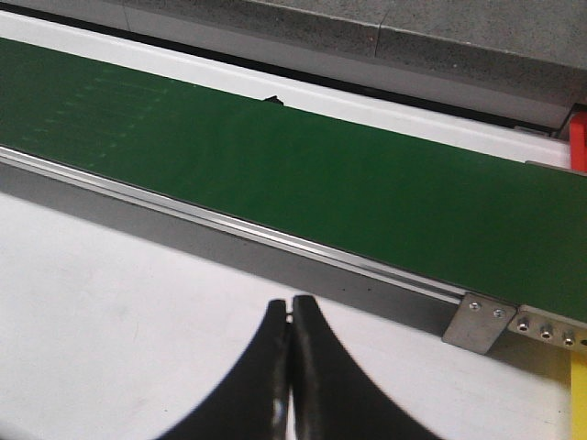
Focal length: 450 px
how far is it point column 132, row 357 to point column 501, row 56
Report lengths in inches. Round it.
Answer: 18 in
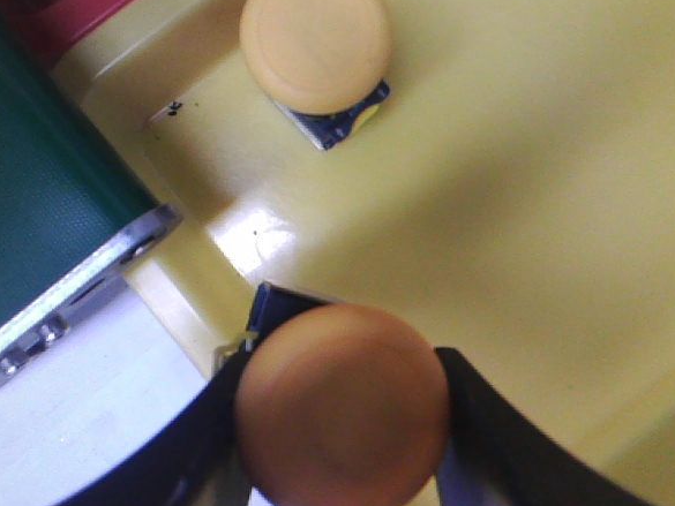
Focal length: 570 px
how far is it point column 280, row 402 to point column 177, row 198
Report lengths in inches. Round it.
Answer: 6 in
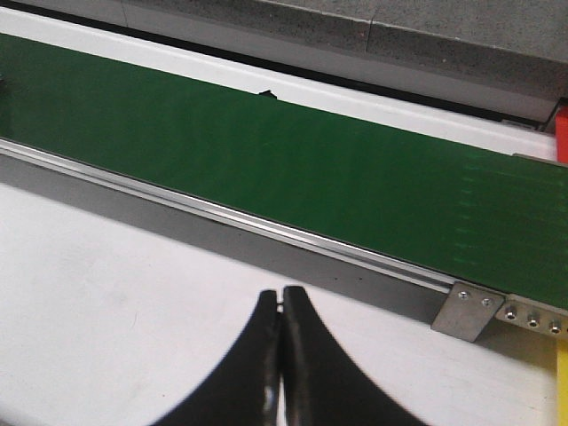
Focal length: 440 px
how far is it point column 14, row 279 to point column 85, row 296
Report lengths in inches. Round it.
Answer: 3 in
